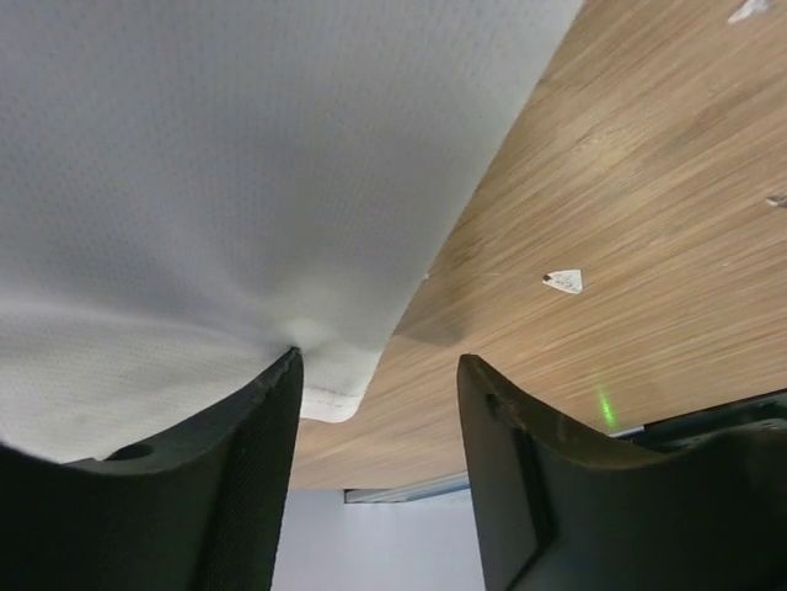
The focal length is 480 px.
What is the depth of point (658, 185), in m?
0.094
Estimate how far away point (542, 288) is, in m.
0.128
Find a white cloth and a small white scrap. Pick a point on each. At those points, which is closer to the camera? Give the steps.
White cloth: at (239, 179), depth ~ 7.8 cm
Small white scrap: at (567, 282), depth ~ 12.6 cm
Compare the depths: 7.8 < 12.6
Closer: white cloth
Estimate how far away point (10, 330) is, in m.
0.111
